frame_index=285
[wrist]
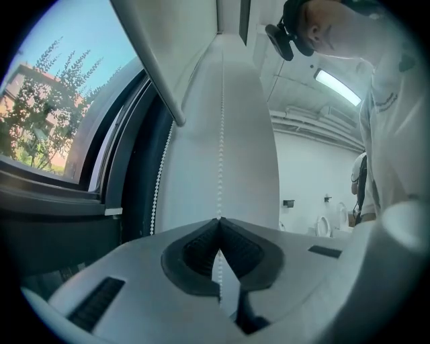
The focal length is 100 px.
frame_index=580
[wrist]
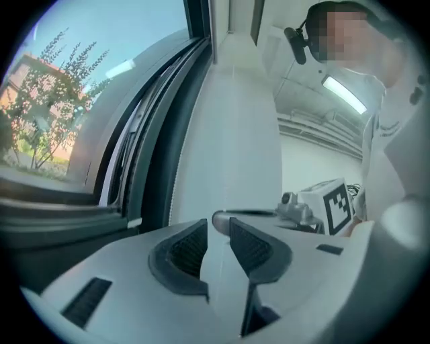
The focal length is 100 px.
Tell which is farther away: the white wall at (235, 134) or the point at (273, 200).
the white wall at (235, 134)
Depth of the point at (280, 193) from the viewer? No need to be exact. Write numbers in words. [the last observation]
nineteen centimetres
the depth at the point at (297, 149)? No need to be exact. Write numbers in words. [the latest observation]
one hundred eighty centimetres
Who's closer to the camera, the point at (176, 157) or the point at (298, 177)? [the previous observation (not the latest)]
the point at (176, 157)
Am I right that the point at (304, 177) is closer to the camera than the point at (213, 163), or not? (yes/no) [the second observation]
no
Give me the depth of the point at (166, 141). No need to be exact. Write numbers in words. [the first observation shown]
nineteen centimetres
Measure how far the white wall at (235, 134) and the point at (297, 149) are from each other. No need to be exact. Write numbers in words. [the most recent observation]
two hundred thirty-three centimetres
